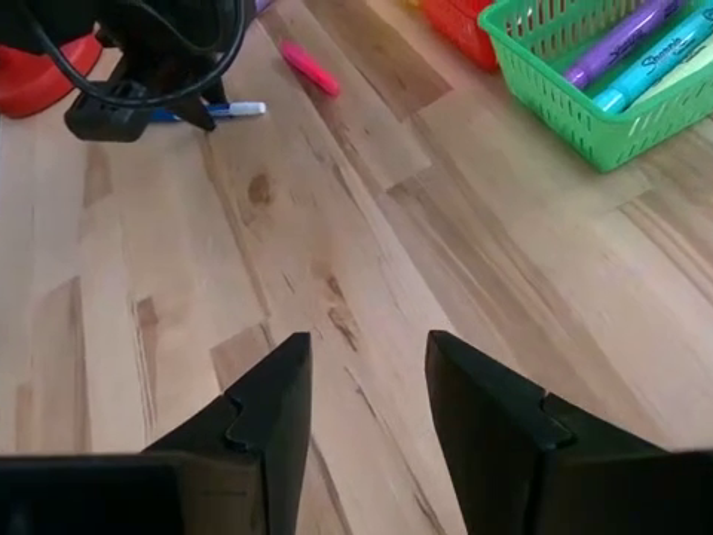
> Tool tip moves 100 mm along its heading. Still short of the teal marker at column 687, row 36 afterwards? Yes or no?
Yes
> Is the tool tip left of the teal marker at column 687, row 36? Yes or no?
Yes
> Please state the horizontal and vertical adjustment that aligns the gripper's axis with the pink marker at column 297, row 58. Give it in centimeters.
Left: 3.6 cm, up: 7.8 cm
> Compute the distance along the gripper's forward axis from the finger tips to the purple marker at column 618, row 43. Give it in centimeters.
21.1 cm
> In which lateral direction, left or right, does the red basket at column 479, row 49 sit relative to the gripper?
Right
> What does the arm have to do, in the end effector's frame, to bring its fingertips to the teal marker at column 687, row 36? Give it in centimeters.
Right: 18.8 cm, up: 8.3 cm, forward: 19.6 cm
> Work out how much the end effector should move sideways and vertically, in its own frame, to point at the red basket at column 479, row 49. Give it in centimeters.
Right: 8.7 cm, up: 7.9 cm
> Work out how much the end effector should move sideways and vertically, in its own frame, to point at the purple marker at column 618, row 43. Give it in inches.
Right: 6.3 in, up: 3.1 in
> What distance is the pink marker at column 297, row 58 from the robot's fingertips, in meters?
0.349 m
